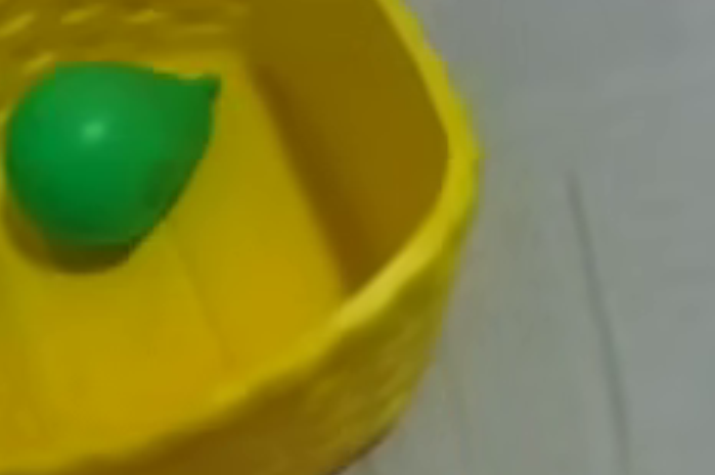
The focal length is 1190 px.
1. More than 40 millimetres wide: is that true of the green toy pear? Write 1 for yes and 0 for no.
1
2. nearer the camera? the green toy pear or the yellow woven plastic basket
Of the green toy pear and the yellow woven plastic basket, the camera is closer to the yellow woven plastic basket.
